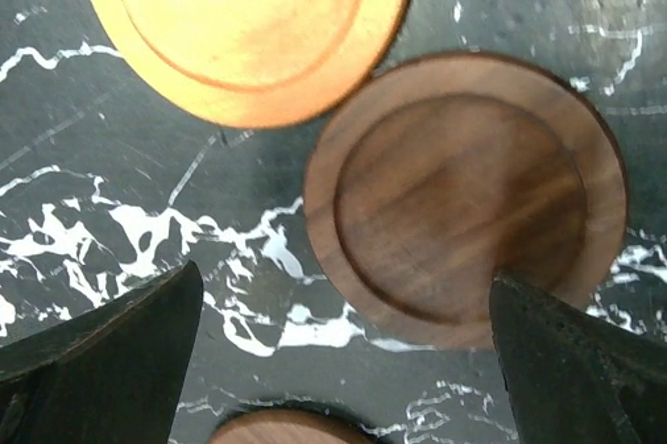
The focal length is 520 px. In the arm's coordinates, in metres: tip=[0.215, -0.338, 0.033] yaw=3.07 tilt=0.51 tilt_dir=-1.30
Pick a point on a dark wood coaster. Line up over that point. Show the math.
Dark wood coaster: at (465, 169)
Going straight down, the gripper lands at: (348, 266)
Offset right in the picture ≈ 0.033 m
Offset up in the picture ≈ 0.032 m
Picture right, in the arm's axes = (cos(yaw), sin(yaw)) = (cos(3.07), sin(3.07)) = (-0.997, 0.072)
Picture up, in the arm's axes = (-sin(yaw), cos(yaw)) = (-0.072, -0.997)
Move = offset right · picture right + offset up · picture up = 0.033 · (-0.997, 0.072) + 0.032 · (-0.072, -0.997) = (-0.035, -0.030) m
New position = tip + move = (0.215, -0.338) + (-0.035, -0.030) = (0.180, -0.368) m
Length of the move = √((-0.035)² + (-0.030)²) = 0.046 m
Lined up before the move (within 0.02 m)? 0.046 ≥ 0.02, so no
